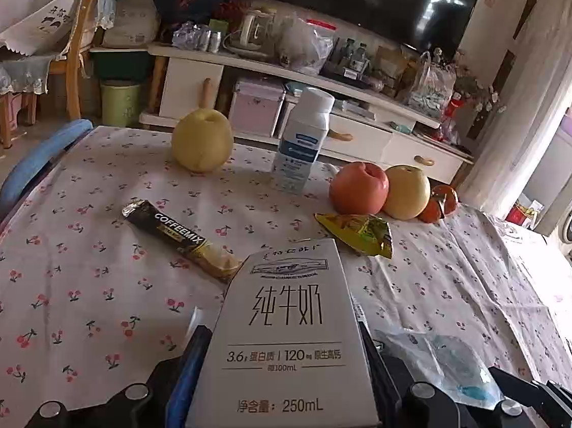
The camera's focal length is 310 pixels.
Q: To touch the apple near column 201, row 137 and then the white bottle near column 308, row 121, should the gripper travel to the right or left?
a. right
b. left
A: a
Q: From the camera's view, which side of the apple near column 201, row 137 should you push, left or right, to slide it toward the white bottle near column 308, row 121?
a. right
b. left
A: b
